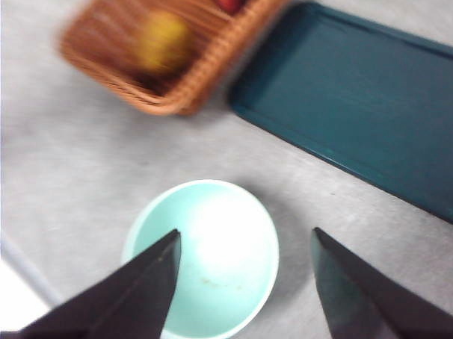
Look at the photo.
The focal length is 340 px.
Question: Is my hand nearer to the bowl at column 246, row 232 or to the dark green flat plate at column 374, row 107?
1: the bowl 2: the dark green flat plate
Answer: 1

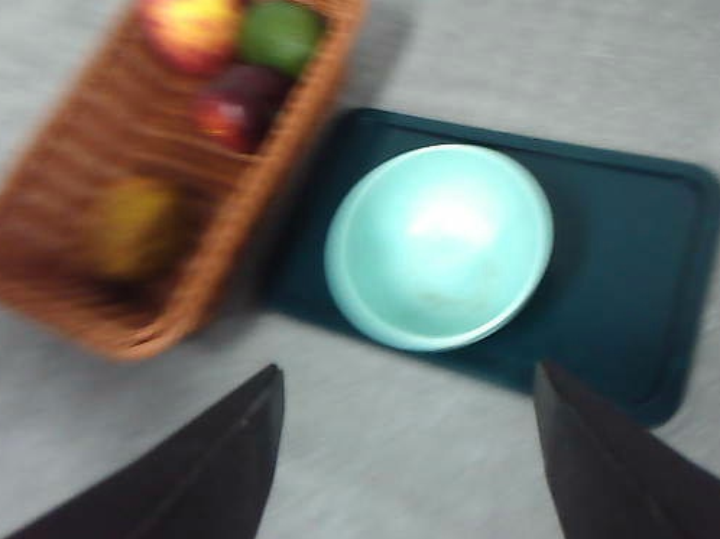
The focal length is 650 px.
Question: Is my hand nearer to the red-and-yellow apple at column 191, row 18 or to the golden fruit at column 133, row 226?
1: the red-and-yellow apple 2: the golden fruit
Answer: 2

